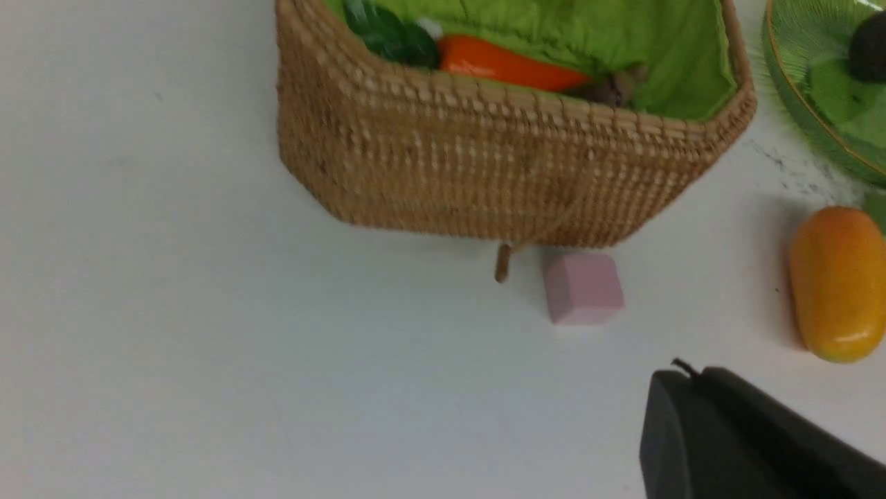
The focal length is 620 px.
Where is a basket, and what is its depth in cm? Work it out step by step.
Position in the image: (426, 151)
Edge pixels: (277, 125), (747, 125)
Apparent span = 747 - 277 = 470 px
Physical span ≈ 26.3 cm
Distance = focal length × physical span / apparent span = 620 × 26.3 / 470 = 34.7 cm
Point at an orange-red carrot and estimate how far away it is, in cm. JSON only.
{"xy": [475, 57], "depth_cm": 40.6}
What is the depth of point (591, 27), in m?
0.429
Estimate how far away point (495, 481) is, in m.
0.355
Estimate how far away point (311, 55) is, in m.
0.292
